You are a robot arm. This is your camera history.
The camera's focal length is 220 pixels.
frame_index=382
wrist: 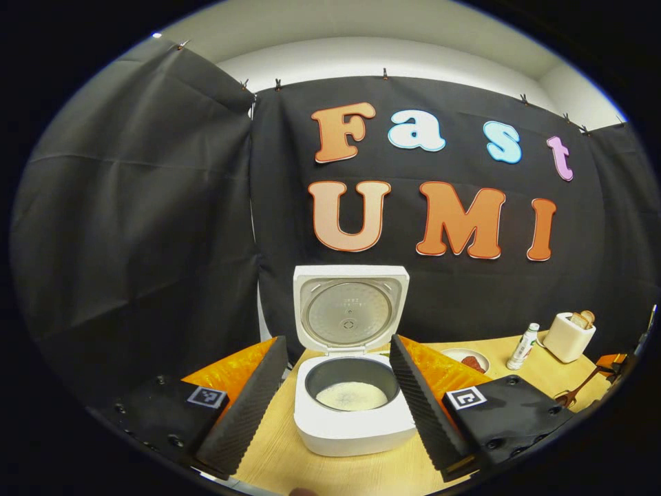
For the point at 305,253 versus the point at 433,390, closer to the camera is the point at 433,390.
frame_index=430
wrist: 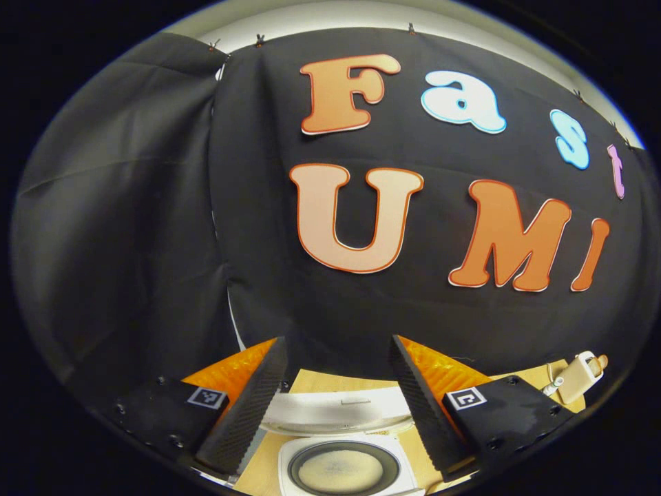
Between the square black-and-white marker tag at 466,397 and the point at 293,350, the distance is 892 millimeters.
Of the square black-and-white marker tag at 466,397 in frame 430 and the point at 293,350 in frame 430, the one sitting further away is the point at 293,350 in frame 430.
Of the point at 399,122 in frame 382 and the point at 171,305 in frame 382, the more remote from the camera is the point at 399,122 in frame 382.
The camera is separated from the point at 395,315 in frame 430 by 599 millimeters.
